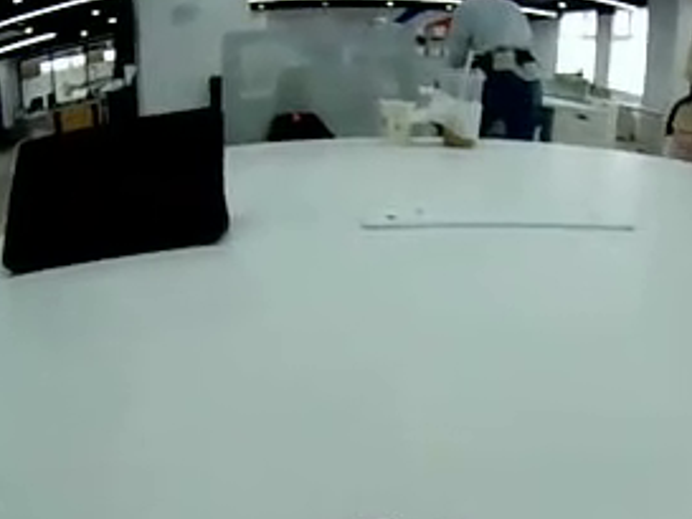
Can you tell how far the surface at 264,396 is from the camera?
25.8 cm

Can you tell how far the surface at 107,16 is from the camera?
500.2 cm

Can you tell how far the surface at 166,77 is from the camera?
405.0 cm

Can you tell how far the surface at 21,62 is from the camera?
506.3 cm

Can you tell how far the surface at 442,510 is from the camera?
18.3 cm

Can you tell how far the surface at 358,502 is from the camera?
18.9 cm

